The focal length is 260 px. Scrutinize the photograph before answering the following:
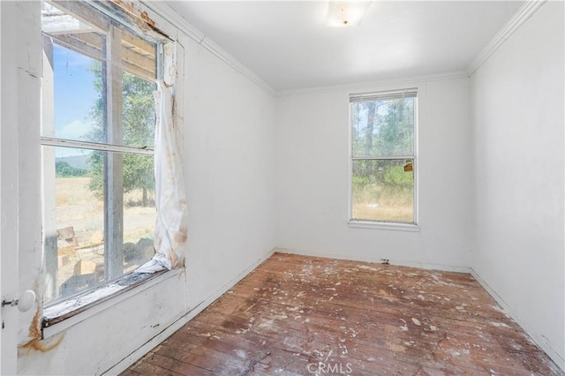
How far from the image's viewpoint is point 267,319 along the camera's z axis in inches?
88.5

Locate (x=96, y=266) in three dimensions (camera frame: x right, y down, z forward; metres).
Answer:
(-1.19, 0.50, 1.65)

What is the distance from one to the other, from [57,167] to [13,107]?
0.76m

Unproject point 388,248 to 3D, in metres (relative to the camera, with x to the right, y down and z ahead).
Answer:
(1.51, 0.86, 3.64)

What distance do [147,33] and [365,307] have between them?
297 cm

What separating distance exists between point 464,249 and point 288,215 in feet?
8.01

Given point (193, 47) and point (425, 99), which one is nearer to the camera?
point (193, 47)

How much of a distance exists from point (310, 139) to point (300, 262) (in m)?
1.85

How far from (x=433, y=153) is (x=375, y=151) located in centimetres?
73

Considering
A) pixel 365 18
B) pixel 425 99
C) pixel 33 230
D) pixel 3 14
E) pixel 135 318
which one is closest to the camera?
pixel 3 14

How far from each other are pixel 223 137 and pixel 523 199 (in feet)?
9.13

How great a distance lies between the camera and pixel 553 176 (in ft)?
5.82

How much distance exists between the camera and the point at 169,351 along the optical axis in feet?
6.06

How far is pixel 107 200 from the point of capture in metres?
1.70

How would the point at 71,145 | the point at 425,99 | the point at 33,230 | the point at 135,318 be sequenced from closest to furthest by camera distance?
the point at 33,230 < the point at 71,145 < the point at 135,318 < the point at 425,99

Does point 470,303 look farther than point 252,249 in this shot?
No

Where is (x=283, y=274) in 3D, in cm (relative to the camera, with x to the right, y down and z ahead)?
(2, 110, 330)

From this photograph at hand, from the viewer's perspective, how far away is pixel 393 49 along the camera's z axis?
106 inches

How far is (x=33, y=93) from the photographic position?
121 cm

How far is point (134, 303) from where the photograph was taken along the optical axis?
176 cm

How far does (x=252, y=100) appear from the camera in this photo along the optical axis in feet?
11.3

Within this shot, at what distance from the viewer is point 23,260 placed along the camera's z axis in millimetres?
1182

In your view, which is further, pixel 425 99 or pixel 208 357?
pixel 425 99
